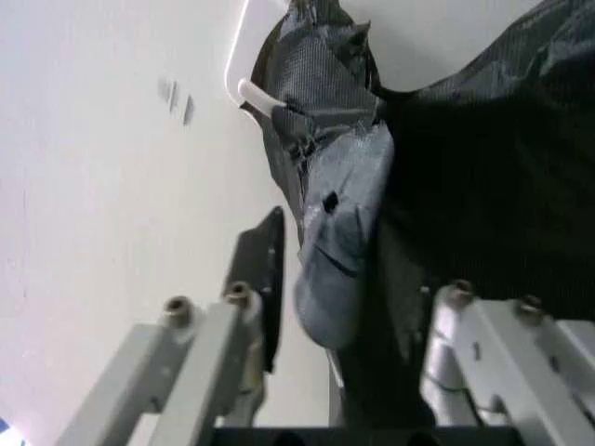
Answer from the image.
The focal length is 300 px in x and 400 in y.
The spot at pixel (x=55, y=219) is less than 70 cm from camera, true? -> Yep.
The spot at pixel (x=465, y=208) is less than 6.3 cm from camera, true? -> Nope.
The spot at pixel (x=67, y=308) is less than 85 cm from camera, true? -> Yep.
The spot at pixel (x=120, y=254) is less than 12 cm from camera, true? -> Nope.
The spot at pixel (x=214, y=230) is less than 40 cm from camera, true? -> Yep.
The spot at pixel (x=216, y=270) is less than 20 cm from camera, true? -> Nope.
